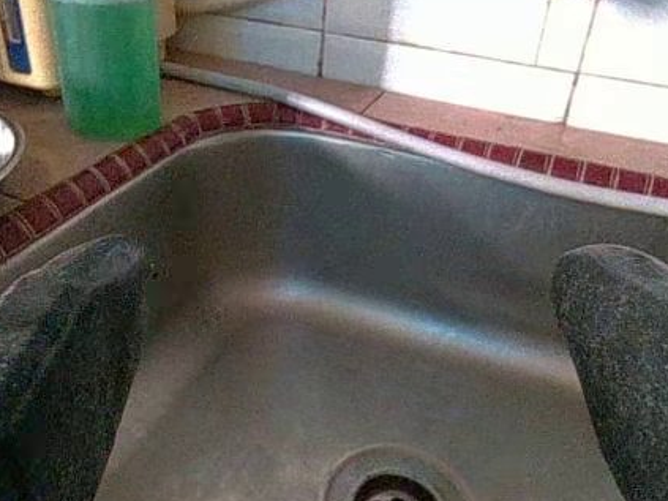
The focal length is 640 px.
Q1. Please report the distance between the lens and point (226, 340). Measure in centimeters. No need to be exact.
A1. About 45 cm

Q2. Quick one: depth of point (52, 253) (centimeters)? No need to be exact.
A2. About 31 cm

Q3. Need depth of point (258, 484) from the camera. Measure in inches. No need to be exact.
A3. About 15 in

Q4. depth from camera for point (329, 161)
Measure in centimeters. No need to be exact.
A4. About 43 cm

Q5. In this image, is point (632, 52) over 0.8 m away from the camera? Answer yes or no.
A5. No

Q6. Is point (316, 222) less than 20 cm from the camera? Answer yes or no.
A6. No

